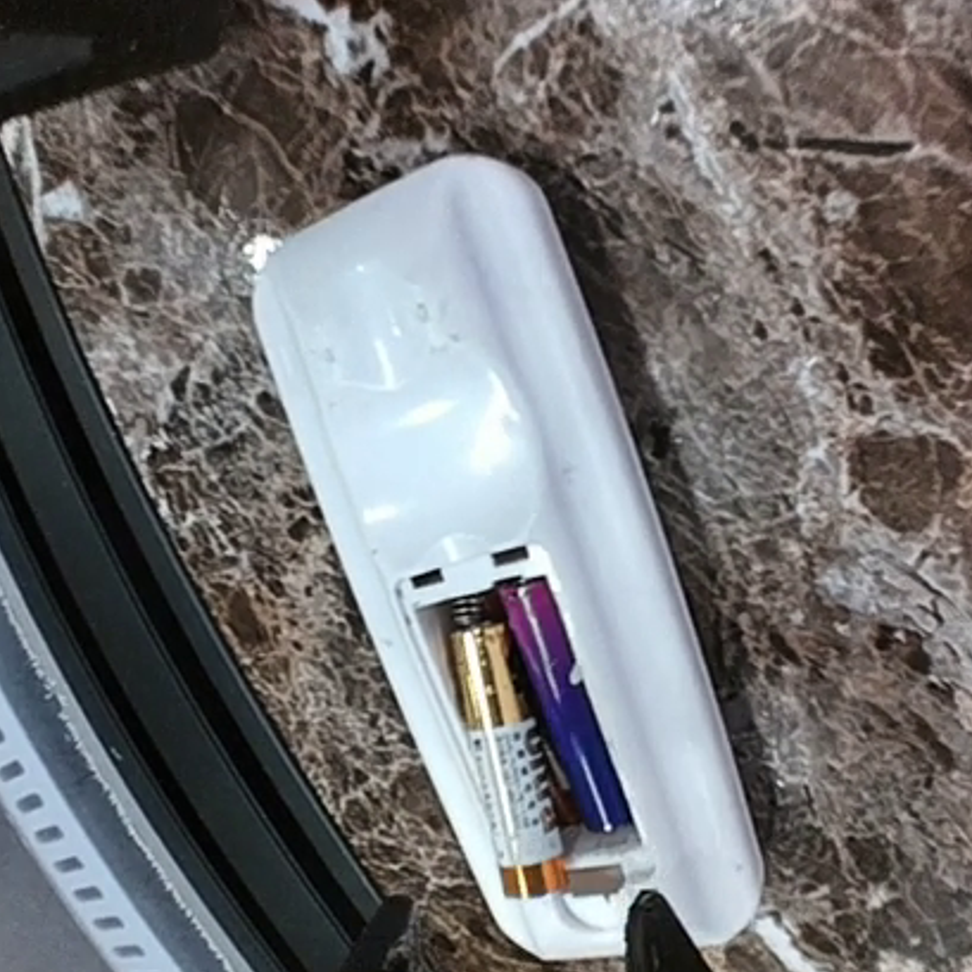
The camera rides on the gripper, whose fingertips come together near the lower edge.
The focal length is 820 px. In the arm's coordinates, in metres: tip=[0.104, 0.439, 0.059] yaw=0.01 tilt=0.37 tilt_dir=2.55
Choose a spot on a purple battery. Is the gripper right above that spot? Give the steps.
Purple battery: pixel (533, 619)
Going straight down, the gripper lands at: (573, 821)
Offset right in the image: about -0.008 m
Offset up in the image: about 0.031 m
Image right, in the arm's axes = (cos(yaw), sin(yaw)) = (cos(0.01), sin(0.01)) = (1.000, 0.010)
Image up, in the arm's axes = (-sin(yaw), cos(yaw)) = (-0.010, 1.000)
Move = offset right * image right + offset up * image up = -0.008 * (1.000, 0.010) + 0.031 * (-0.010, 1.000) = (-0.008, 0.031) m
Goal = tip + move = (0.104, 0.439) + (-0.008, 0.031) = (0.096, 0.470) m
Length of the move = sqrt((-0.008)^2 + 0.031^2) = 0.032 m
Lined up (within 0.02 m)? 0.032 >= 0.02, so no
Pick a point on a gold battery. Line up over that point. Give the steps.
Gold battery: pixel (497, 716)
Going straight down, the gripper lands at: (573, 821)
Offset right in the image: about -0.012 m
Offset up in the image: about 0.016 m
Image right, in the arm's axes = (cos(yaw), sin(yaw)) = (cos(0.01), sin(0.01)) = (1.000, 0.010)
Image up, in the arm's axes = (-sin(yaw), cos(yaw)) = (-0.010, 1.000)
Move = offset right * image right + offset up * image up = -0.012 * (1.000, 0.010) + 0.016 * (-0.010, 1.000) = (-0.012, 0.016) m
Goal = tip + move = (0.104, 0.439) + (-0.012, 0.016) = (0.092, 0.455) m
Length of the move = sqrt((-0.012)^2 + 0.016^2) = 0.02000 m
Lined up before the move (within 0.02 m)? 0.02000 >= 0.02, so no
